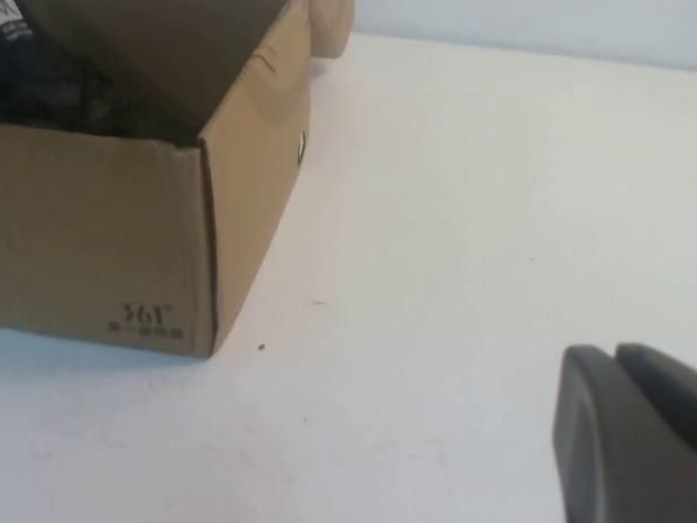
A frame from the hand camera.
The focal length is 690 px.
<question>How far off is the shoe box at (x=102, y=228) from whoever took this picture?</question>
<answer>11.7 inches</answer>
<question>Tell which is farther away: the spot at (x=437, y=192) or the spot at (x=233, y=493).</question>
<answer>the spot at (x=437, y=192)</answer>
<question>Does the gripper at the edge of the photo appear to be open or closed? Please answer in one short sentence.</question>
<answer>The gripper appears to be closed, as its two dark fingertips are close together.</answer>
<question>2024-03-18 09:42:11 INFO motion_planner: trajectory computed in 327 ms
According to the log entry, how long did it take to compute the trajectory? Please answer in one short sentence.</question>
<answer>The trajectory was computed in 327 ms.</answer>
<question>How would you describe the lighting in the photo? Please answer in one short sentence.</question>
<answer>The lighting is bright and makes the pale surface look slightly washed out.</answer>
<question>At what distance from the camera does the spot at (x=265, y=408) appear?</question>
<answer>12.8 inches</answer>
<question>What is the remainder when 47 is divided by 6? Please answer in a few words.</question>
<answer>The remainder is 5.</answer>
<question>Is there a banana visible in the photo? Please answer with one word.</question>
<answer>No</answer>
